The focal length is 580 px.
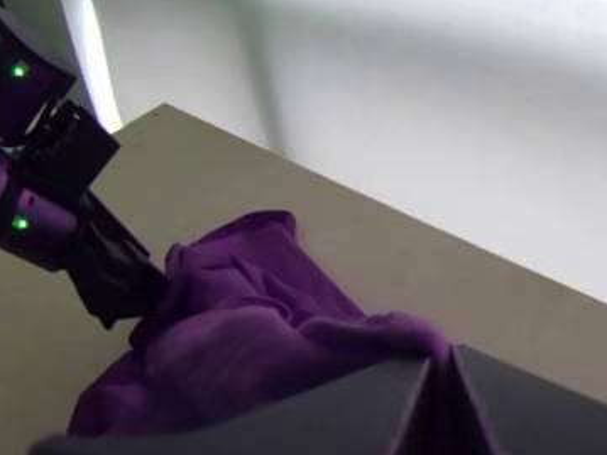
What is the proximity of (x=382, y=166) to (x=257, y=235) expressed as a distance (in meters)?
0.202

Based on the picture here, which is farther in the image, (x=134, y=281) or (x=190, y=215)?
(x=190, y=215)

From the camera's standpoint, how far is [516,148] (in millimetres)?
490

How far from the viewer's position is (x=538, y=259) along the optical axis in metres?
0.543

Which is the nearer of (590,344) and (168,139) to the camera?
(590,344)

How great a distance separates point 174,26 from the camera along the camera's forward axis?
81.0 cm

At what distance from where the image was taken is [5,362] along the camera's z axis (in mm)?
475

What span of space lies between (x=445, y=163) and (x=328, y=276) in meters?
0.188

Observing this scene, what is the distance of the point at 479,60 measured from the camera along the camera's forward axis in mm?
468

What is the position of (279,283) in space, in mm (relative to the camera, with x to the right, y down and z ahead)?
(-19, 42, 442)

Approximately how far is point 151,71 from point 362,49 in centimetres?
49.8

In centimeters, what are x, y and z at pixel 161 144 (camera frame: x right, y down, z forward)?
(-18.3, -10.2, 72.0)

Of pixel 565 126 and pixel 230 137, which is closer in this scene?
pixel 565 126

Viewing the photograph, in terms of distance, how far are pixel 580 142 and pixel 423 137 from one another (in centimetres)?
17.4

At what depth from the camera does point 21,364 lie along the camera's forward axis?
1.538 ft

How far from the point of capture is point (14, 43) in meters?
0.274

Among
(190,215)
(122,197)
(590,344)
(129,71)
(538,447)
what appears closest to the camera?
(538,447)

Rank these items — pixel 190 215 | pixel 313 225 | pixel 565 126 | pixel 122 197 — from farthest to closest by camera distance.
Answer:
pixel 122 197 → pixel 190 215 → pixel 313 225 → pixel 565 126

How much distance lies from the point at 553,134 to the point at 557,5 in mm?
115

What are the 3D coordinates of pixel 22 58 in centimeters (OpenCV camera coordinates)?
(-15.7, -8.7, 28.0)

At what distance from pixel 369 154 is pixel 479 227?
15.3 centimetres

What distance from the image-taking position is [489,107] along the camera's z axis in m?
0.488

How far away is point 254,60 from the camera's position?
0.715 m
